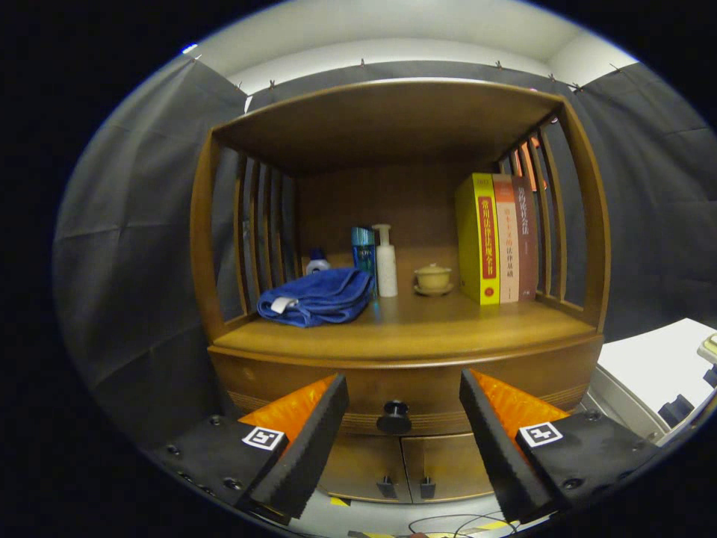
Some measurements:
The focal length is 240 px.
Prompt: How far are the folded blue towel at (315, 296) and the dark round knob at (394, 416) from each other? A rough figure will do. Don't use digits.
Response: Twenty-five centimetres.

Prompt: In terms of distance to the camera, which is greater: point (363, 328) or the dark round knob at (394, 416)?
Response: Point (363, 328).

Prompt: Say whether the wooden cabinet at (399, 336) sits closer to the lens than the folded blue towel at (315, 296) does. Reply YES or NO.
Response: YES.

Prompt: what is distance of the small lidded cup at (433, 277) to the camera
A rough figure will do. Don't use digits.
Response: Fifty-one centimetres.

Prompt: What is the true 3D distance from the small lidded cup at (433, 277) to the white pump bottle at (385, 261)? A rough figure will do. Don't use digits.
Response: Twelve centimetres.

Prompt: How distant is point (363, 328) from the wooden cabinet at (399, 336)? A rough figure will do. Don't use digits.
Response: Seven centimetres.

